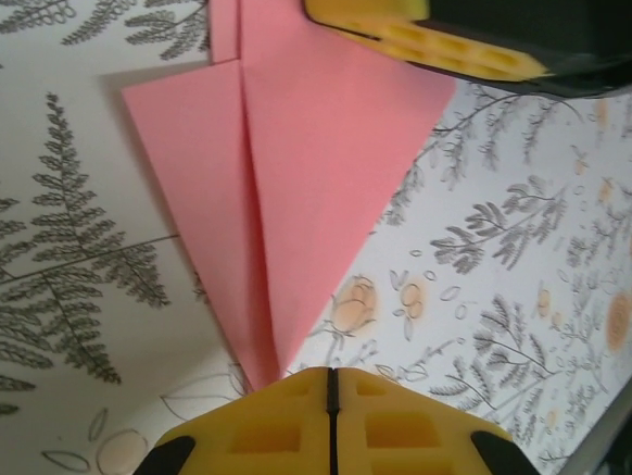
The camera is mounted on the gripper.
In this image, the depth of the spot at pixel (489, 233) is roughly 0.175 m.
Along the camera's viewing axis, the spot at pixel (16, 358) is 0.084 m out.
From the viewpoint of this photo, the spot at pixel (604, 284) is 0.253 m away.
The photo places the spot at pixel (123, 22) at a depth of 0.089 m.
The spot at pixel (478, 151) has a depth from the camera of 0.167 m.
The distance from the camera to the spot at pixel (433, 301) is 0.157 m.
